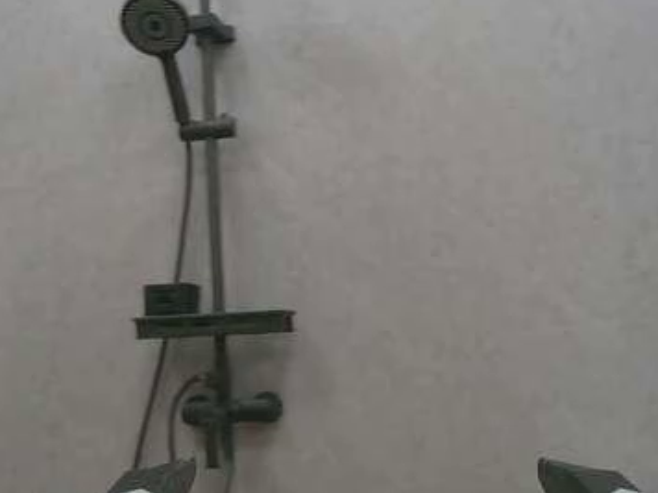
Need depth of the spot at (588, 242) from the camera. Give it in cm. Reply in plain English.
The distance from the camera to the spot at (588, 242) is 130.3 centimeters.
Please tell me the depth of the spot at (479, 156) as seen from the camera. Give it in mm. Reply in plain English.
The spot at (479, 156) lies at roughly 1350 millimeters from the camera.
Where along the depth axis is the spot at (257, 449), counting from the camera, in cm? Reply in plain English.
The spot at (257, 449) lies at roughly 137.1 centimeters from the camera.
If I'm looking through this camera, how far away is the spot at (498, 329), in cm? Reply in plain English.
From where the picture was taken, the spot at (498, 329) is about 131.6 centimeters away.
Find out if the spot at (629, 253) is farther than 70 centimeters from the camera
yes
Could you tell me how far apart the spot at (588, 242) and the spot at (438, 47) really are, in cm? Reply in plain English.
The distance of the spot at (588, 242) from the spot at (438, 47) is about 45.5 centimeters.
